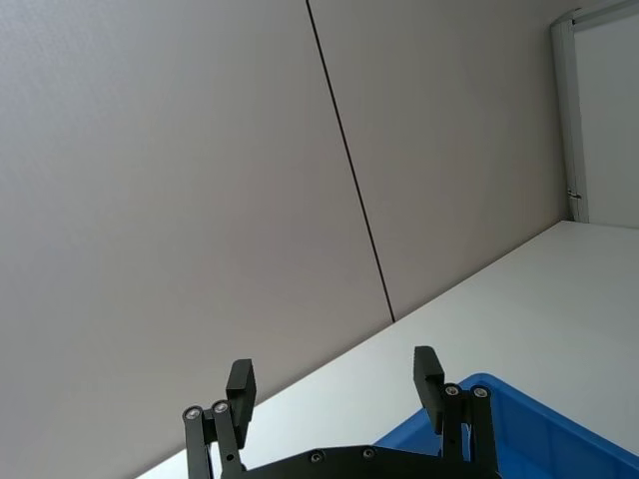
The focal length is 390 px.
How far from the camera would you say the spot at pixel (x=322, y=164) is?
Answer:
0.514 meters
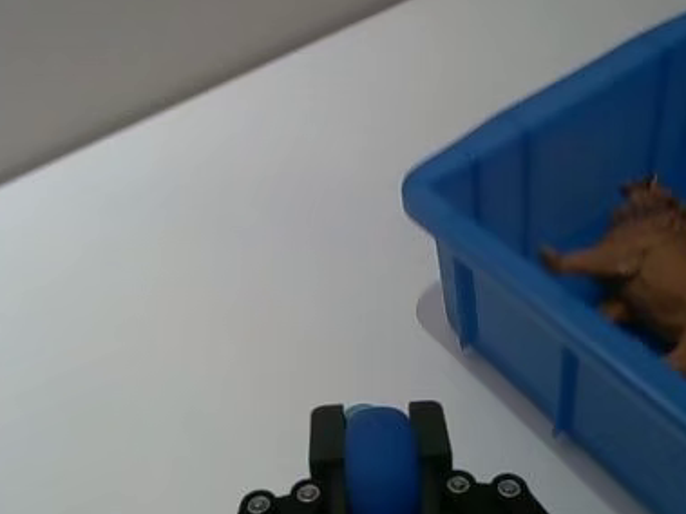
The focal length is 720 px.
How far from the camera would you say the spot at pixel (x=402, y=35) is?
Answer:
0.436 meters
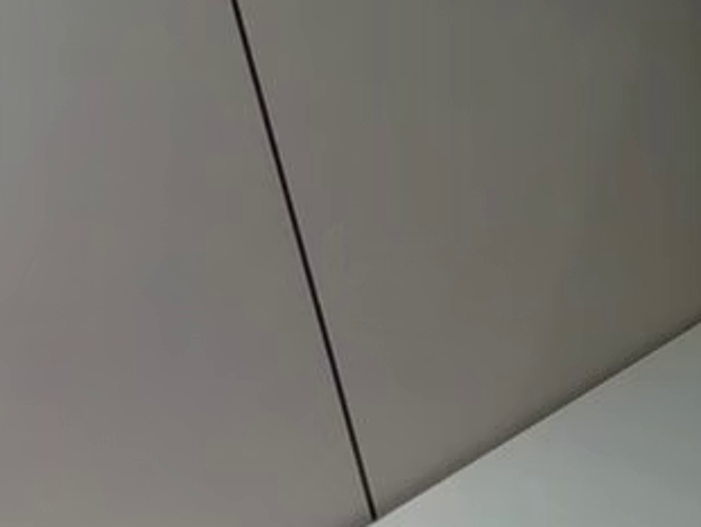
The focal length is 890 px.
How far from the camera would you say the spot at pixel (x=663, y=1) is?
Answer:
0.710 meters
